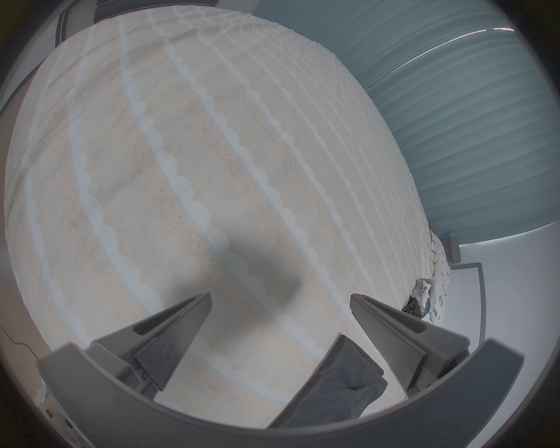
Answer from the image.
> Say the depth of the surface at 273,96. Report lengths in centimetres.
approx. 20.0 cm
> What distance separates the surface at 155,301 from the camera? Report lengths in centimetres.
approx. 9.0 cm
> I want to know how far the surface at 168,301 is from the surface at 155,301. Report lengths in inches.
approx. 0.4 in
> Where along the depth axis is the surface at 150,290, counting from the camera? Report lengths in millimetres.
approx. 89 mm
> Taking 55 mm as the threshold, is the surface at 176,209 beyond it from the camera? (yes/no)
yes
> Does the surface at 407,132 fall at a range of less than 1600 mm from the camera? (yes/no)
yes
